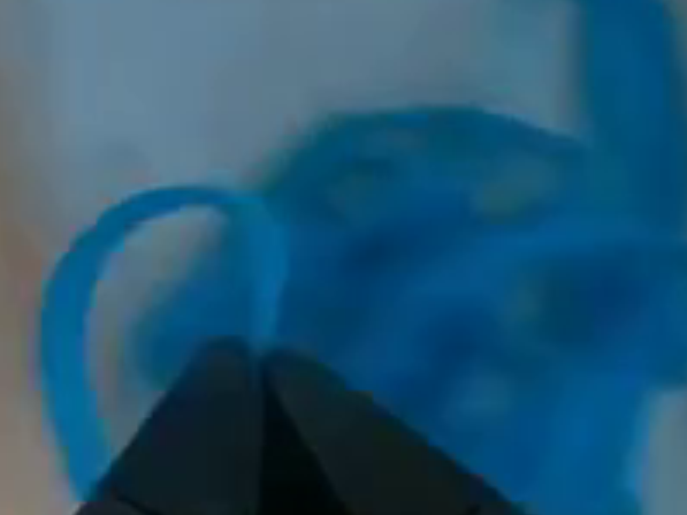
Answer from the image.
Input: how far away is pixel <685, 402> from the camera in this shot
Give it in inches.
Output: 9.2 in
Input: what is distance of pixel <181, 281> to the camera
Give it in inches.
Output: 7.6 in
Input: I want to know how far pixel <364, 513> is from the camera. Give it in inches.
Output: 2.8 in
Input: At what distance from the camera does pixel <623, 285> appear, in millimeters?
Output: 209 mm
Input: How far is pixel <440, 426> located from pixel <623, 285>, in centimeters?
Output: 4.3 cm
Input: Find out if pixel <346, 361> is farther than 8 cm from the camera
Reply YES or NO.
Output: YES
